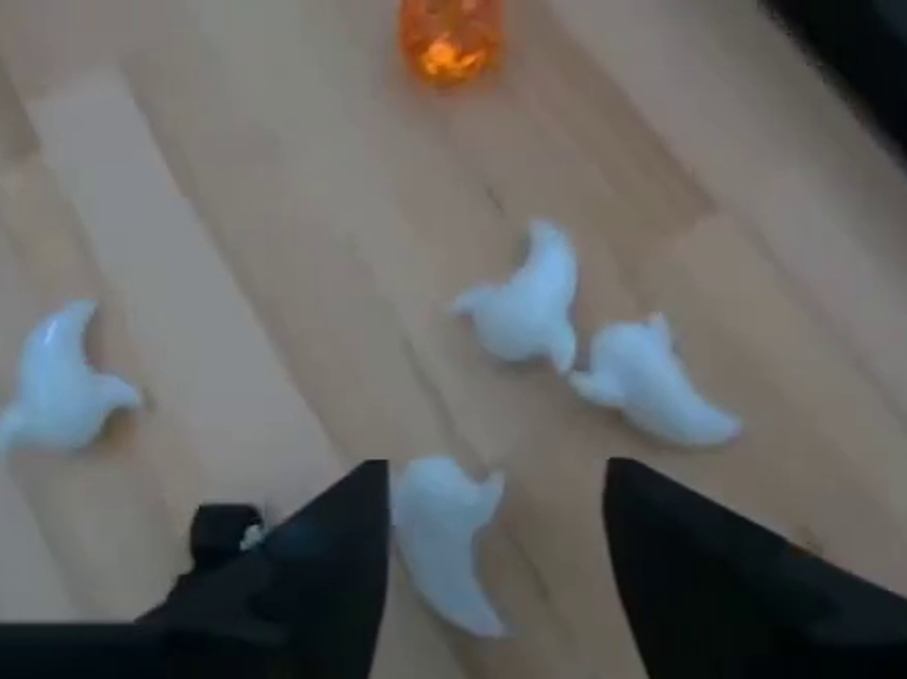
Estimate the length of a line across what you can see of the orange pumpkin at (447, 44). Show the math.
Actual size ≈ 2.5 cm
Endpoints: (399, 44), (503, 44)
Size in pixels = 503 − 399 = 104 px
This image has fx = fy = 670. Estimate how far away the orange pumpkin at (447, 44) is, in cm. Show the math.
Depth = focal length × actual size ÷ size in pixels = 670 × 2.5 ÷ 104 = 16.1 cm
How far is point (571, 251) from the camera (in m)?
0.144
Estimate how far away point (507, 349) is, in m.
0.136
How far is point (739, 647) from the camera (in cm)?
6.7
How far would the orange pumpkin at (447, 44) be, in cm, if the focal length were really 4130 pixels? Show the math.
Depth = focal length × actual size ÷ size in pixels = 4130 × 2.5 ÷ 104 = 99.3 cm
